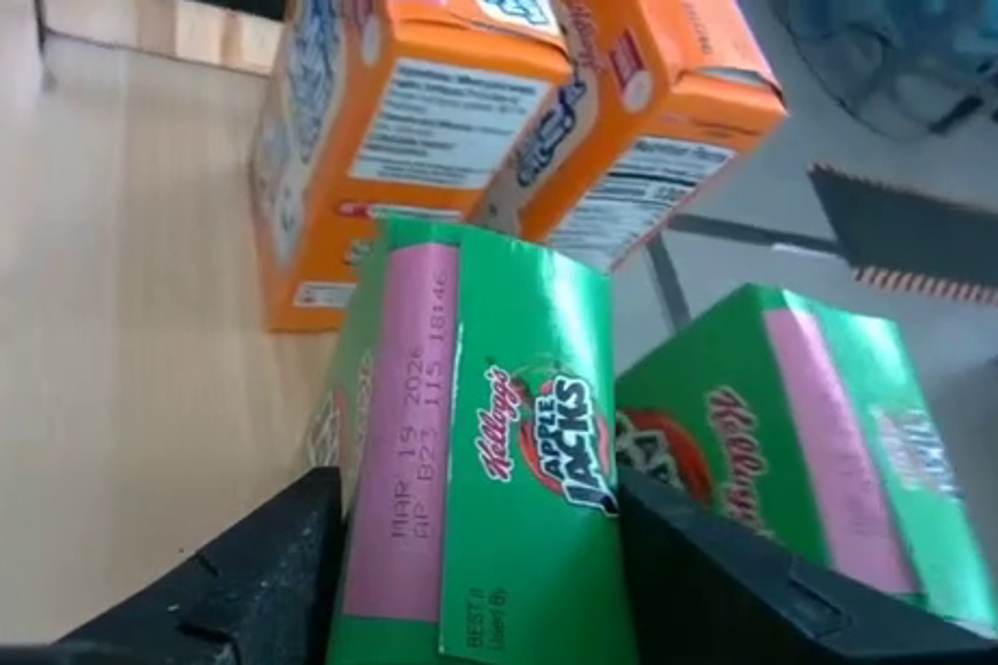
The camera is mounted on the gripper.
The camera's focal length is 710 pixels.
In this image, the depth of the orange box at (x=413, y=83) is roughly 5.7 inches.
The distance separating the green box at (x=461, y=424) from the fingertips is 0.8 inches.
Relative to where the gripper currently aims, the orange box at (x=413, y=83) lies 0.5 inches to the left and 2.5 inches up.
